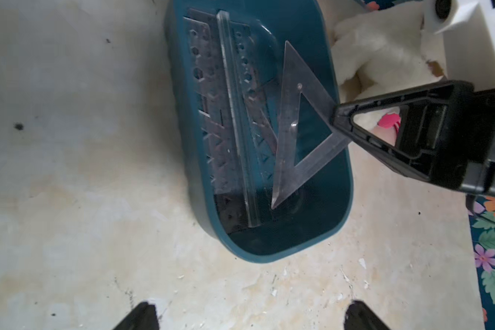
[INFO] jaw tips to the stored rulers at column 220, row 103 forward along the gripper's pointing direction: 19.5cm
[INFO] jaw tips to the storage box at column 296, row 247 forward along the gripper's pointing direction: 9.5cm
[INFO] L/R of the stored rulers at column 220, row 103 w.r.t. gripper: Left
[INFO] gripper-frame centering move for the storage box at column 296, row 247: 3.4cm to the right, then 5.6cm down
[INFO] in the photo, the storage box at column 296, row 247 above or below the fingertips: Above
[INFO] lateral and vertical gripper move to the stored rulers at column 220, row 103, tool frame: 3.6cm to the left, then 3.3cm up
